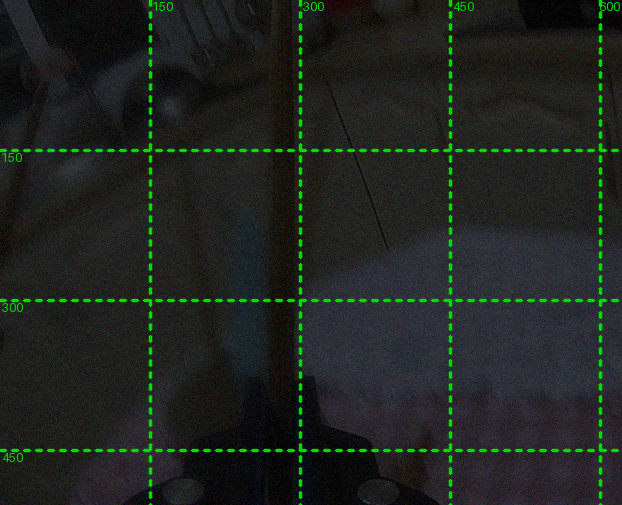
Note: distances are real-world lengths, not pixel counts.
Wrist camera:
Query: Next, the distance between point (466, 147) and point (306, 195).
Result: Measured point to point, point (466, 147) and point (306, 195) are 49 centimeters apart.
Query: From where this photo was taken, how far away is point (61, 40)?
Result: Point (61, 40) lies at roughly 152 centimeters from the camera.
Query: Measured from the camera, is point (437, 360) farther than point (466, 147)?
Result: Nope
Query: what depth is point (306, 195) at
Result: Along the camera's viewing axis, point (306, 195) is 139 centimeters out.
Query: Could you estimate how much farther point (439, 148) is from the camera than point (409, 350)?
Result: Point (439, 148) is more remote from the camera than point (409, 350) by 72 centimeters.
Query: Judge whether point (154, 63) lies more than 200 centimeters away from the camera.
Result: Nope
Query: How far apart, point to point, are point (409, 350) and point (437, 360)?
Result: As the crow flies, point (409, 350) to point (437, 360) is 3 centimeters.
